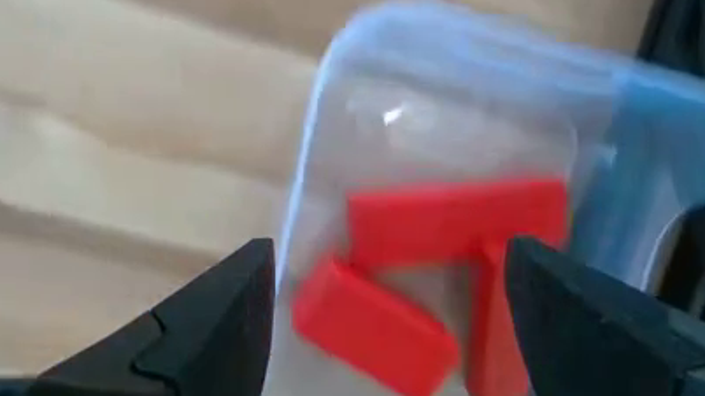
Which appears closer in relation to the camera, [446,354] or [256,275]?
[256,275]

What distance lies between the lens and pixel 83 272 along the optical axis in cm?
22.6

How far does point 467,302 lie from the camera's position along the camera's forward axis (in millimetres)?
256

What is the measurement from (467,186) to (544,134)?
0.157 ft

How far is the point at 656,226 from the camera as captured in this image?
210 mm

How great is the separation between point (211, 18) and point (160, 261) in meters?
0.100

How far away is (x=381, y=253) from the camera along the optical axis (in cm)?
22.5

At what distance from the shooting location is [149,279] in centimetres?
23.2

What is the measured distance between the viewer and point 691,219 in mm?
199

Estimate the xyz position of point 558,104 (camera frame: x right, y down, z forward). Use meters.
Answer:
(0.088, -0.041, 0.244)

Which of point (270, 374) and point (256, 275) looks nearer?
point (256, 275)

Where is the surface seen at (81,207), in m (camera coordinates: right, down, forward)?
(-0.107, 0.004, 0.221)

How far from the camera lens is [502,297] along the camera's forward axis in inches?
9.07

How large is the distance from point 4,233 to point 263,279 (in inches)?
6.86

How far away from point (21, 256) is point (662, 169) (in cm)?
24.7

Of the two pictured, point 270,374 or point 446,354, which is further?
point 270,374

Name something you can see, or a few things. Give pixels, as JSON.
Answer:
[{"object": "clear tray", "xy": [374, 109]}]

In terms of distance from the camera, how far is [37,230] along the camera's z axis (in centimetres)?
21.9
